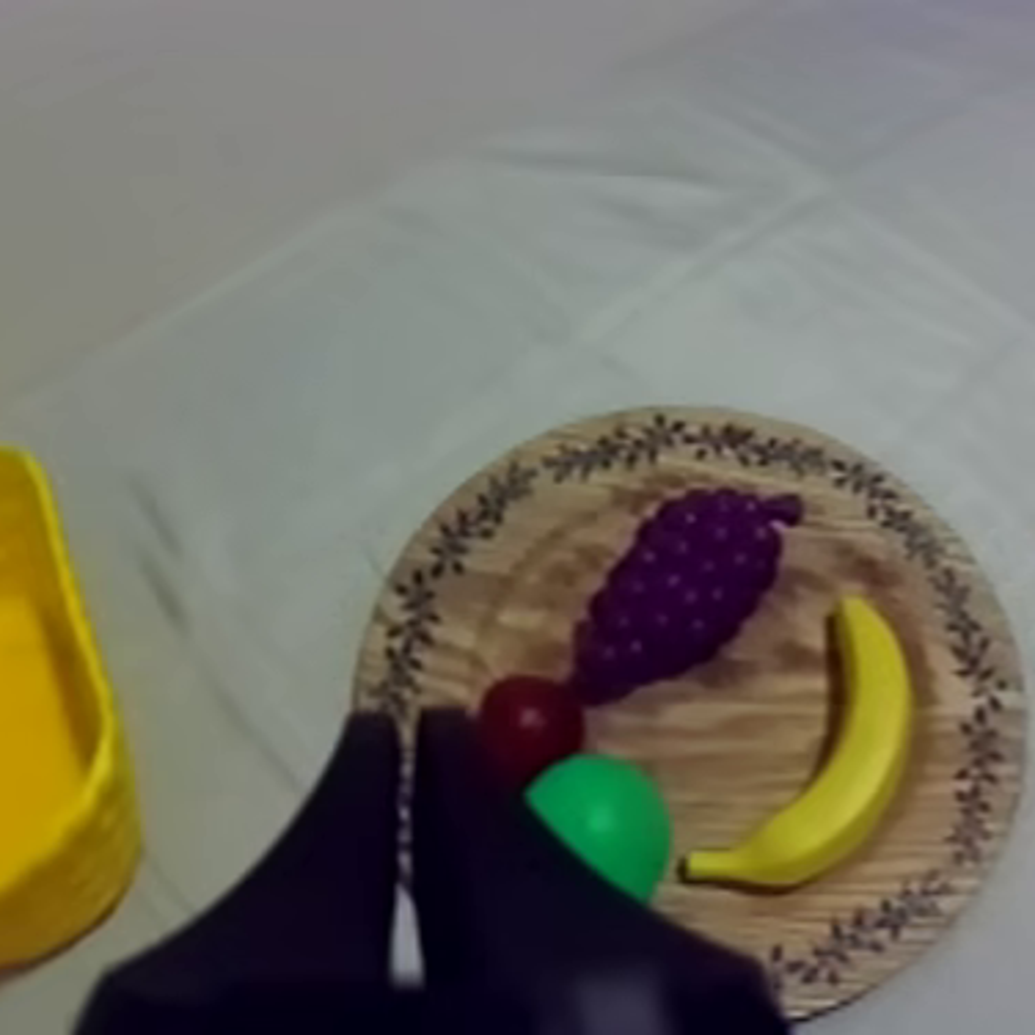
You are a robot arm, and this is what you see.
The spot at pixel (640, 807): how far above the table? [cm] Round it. 6
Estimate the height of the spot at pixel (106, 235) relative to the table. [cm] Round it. 8
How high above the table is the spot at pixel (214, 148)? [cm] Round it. 9
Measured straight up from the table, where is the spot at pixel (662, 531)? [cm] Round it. 5
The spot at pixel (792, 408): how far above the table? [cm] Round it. 0
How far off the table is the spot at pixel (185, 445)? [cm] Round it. 0
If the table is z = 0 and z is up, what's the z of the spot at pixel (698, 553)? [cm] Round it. 5
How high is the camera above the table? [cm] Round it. 46
